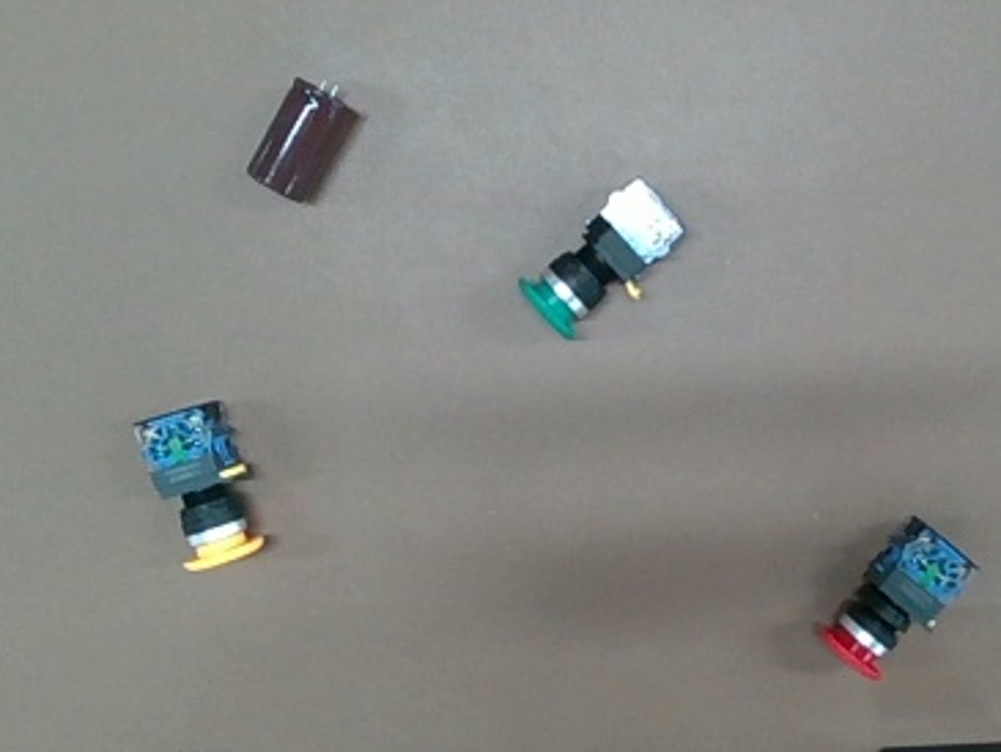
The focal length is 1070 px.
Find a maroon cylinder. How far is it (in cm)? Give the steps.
Pixel: (311, 127)
Opposite edges: (276, 190), (336, 85)
Span in the image = sqrt((336 - 276)**2 + (190 - 85)**2) = 121 px
Actual span ~ 5.6 cm
Depth = focal length * actual span / span in the image = 1070 * 5.6 / 121 = 49.5 cm
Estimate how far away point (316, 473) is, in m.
0.54
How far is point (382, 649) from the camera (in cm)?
55.2
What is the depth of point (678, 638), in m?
0.55
